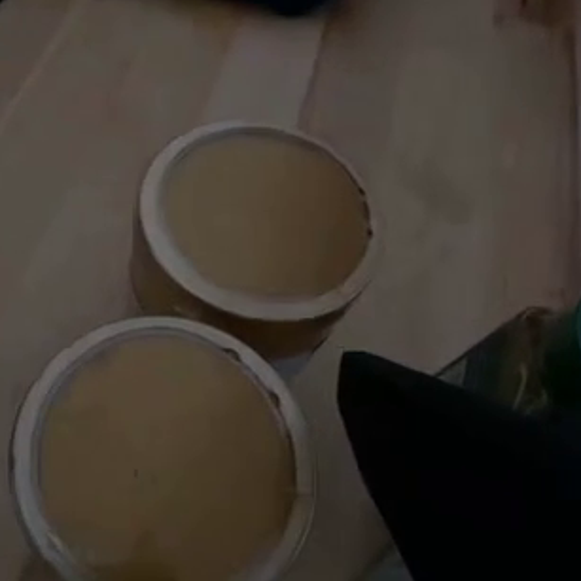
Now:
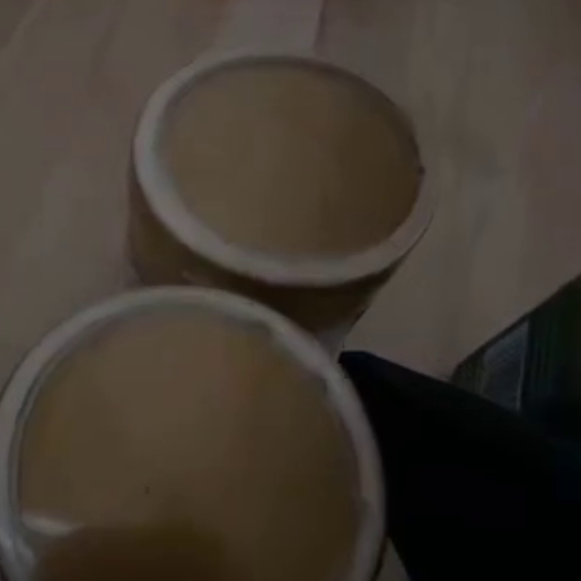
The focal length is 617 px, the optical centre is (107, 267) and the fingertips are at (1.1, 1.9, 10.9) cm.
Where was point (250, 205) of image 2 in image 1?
[232, 253]
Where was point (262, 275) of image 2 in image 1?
[237, 311]
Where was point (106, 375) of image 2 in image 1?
[110, 388]
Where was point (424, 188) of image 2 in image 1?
[371, 247]
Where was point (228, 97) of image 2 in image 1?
[220, 163]
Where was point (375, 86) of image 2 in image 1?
[340, 160]
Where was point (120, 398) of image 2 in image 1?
[123, 402]
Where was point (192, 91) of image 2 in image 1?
[190, 155]
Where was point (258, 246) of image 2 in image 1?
[236, 287]
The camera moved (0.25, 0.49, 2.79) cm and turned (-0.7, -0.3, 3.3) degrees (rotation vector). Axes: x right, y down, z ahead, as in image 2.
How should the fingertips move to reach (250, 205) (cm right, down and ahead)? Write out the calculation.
Same point in image 1: (232, 253)
Lens distortion: small
With the camera's turn undone = (232, 253) rotated by (0.7, 0.3, -3.3) degrees = (234, 238)
Parallax in y = 238 − 205 = 33 px
Pixels from centre = 238 − 267 = -29 px
Depth = (focal length × move down − pixels from centre × move ahead) / parallax = (617 × 0.49 − (-29) × 2.79) / 33 = (302.33 − (-80.91)) / 33 = 383.24 / 33 = 11.6 cm
Right of the camera = (x − centre x) × depth / focal length = (250 − 107) × 11.6 / 617 = 2.7 cm
Down from the camera = (y − centre y) × depth / focal length = (205 − 267) × 11.6 / 617 = -1.2 cm
From the fingertips = (right, down, depth) − fingertips = (2.7, -1.2, 11.6) − (1.1, 1.9, 10.9) = (1.6, -3.1, 0.7) cm
Is that point where the fingertips would close? no
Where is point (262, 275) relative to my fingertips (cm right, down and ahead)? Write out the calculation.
Same point in image 1: (237, 311)
Lens distortion: small
With the camera's turn undone = (237, 311) rotated by (0.7, 0.3, -3.3) degrees = (242, 296)
Parallax in y = 296 − 275 = 21 px
Pixels from centre = 296 − 267 = 29 px
Depth = (focal length × move down − pixels from centre × move ahead) / parallax = (617 × 0.49 − 29 × 2.79) / 21 = (302.33 − 80.91) / 21 = 221.42 / 21 = 10.5 cm
Right of the camera = (x − centre x) × depth / focal length = (262 − 107) × 10.5 / 617 = 2.6 cm
Down from the camera = (y − centre y) × depth / focal length = (275 − 267) × 10.5 / 617 = 0.1 cm
From the fingertips = (right, down, depth) − fingertips = (2.6, 0.1, 10.5) − (1.1, 1.9, 10.9) = (1.5, -1.8, -0.4) cm
Is that point where the fingertips would close? maybe
